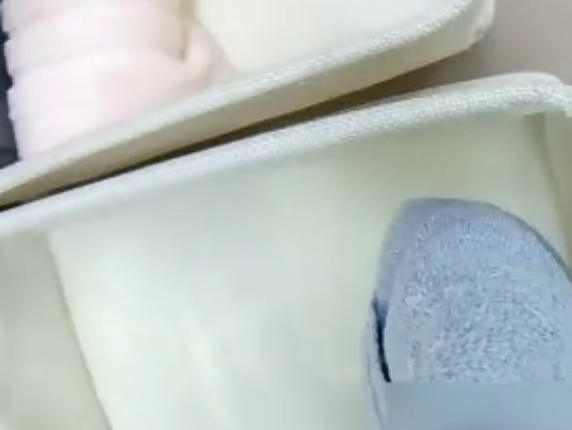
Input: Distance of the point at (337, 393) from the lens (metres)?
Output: 0.361
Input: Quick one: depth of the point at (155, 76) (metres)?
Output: 0.296
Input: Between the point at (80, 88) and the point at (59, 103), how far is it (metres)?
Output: 0.010
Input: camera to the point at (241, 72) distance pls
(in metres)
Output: 0.349
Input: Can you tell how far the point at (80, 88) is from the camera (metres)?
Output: 0.286
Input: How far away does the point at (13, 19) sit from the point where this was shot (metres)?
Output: 0.288
